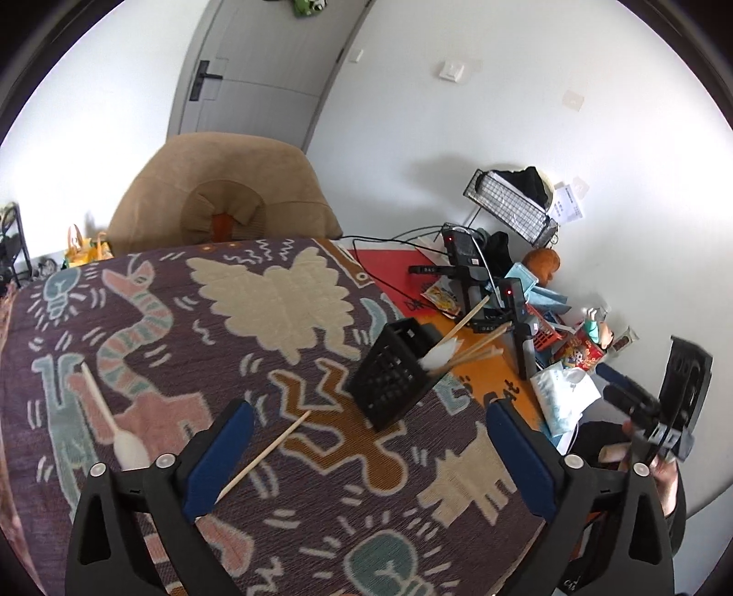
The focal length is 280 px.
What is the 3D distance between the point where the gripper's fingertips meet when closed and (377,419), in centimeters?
21.1

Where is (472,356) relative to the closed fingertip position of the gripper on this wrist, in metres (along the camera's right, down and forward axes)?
(0.100, 0.001, 0.128)

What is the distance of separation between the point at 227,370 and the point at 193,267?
203mm

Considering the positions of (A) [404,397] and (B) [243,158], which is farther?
(B) [243,158]

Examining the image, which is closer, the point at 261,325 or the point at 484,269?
the point at 261,325

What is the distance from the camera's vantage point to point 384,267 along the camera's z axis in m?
0.63

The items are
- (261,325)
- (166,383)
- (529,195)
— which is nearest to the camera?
(166,383)

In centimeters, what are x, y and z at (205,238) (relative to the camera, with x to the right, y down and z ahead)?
(-38.0, -18.6, 55.7)

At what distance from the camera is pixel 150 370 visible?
25.3 cm

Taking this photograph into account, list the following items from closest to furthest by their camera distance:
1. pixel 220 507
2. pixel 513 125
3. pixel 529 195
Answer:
pixel 220 507
pixel 529 195
pixel 513 125

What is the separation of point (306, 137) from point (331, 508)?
6.027ft

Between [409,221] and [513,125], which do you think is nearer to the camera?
[513,125]

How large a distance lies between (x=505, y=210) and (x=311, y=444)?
0.69 meters

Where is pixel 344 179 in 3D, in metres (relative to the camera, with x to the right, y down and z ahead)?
(-0.125, -0.713, 1.312)

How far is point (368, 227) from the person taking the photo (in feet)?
4.09

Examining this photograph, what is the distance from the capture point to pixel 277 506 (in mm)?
220

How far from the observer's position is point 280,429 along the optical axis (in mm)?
283

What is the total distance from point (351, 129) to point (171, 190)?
1.07 m

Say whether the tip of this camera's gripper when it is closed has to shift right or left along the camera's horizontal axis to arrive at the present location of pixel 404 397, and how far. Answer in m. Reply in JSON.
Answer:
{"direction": "right", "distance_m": 0.038}

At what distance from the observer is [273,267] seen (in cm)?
46.9

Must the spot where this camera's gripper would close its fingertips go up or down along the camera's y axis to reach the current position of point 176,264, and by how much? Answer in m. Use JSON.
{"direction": "up", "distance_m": 0.124}

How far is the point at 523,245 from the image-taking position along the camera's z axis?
724mm

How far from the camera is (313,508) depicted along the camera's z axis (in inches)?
9.18

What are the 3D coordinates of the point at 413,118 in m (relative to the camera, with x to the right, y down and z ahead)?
(0.183, -0.814, 0.927)

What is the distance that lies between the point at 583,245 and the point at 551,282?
0.15 meters

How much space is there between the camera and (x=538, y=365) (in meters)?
0.61
